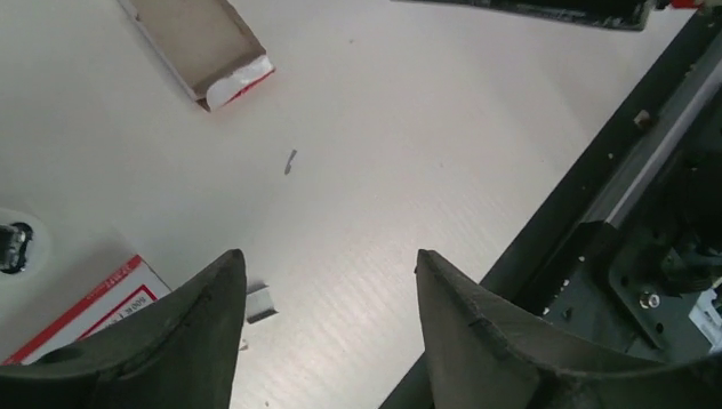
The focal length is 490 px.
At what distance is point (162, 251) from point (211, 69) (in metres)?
0.082

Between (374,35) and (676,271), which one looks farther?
(676,271)

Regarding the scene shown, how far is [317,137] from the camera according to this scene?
0.768 feet

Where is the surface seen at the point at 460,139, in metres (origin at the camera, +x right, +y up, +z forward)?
(0.053, 0.035, 0.268)

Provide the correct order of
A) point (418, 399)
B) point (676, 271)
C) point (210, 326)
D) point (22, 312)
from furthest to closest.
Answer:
point (676, 271), point (418, 399), point (22, 312), point (210, 326)

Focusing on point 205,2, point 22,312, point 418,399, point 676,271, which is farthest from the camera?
point 676,271

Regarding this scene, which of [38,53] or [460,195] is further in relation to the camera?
[460,195]

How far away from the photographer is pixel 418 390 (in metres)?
0.247

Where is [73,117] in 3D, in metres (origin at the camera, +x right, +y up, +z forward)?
(-0.115, 0.035, 0.191)

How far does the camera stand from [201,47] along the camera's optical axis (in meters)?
0.213

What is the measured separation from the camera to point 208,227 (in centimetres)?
21.0

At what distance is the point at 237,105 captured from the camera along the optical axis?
21.9 centimetres

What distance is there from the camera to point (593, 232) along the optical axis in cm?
30.0

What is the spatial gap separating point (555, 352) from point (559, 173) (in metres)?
0.241

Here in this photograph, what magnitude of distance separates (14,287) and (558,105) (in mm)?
291

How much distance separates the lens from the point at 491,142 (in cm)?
27.7

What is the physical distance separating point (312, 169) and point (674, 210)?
233 millimetres

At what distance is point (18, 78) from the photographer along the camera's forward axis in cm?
18.5

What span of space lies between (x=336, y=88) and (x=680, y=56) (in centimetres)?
26.8

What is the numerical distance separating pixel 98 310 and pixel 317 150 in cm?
11.5

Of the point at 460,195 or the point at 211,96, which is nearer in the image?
the point at 211,96

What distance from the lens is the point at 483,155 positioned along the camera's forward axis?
0.273m

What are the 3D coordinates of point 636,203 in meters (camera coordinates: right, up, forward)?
(0.170, 0.000, 0.311)
